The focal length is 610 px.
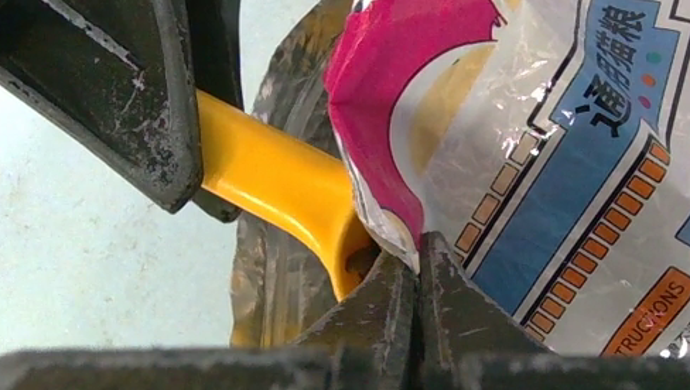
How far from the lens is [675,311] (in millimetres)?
125

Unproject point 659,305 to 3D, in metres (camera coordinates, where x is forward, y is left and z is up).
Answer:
(0.125, -0.068, -0.024)

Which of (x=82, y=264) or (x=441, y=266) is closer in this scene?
(x=441, y=266)

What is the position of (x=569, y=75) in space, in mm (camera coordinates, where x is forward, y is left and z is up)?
(123, -47, 25)

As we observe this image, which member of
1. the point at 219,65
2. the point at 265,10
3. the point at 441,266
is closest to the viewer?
the point at 441,266

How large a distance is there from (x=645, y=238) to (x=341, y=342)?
0.246 feet

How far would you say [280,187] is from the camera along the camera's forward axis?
0.155 metres

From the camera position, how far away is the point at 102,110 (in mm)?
159

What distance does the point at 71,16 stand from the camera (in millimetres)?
160

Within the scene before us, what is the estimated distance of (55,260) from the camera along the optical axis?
41.6 cm

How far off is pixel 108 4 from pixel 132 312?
26.9cm

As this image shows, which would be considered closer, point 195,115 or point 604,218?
point 604,218

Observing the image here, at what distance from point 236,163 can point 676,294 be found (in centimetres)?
10.8

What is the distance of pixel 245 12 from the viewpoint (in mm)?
409

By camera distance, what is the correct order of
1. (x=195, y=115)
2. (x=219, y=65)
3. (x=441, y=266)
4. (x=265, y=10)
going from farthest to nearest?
1. (x=265, y=10)
2. (x=219, y=65)
3. (x=195, y=115)
4. (x=441, y=266)

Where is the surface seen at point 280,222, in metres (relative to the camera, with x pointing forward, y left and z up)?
(0.156, 0.016, -0.007)

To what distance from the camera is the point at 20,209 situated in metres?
0.431

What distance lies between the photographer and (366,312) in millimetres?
96

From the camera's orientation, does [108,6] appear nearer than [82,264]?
Yes

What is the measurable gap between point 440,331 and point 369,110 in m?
0.058

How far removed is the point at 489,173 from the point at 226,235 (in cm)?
27.8

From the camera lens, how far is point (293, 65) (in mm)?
208

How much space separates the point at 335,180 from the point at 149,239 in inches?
10.78
